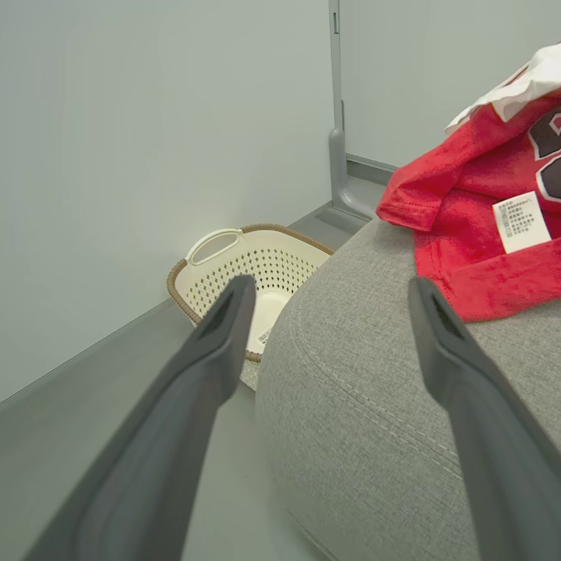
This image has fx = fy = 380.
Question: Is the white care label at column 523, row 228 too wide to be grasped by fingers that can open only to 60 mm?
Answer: No

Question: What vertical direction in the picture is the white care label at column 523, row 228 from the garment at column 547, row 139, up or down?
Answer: down

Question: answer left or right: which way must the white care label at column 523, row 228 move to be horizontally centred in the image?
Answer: left

